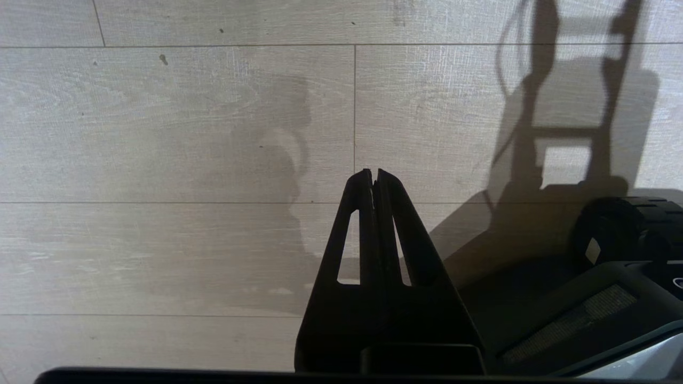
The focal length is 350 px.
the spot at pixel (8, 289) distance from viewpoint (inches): 21
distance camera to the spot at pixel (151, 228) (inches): 19
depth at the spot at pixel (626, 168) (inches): 17
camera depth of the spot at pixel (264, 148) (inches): 17
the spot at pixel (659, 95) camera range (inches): 16
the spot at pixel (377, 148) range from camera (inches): 17
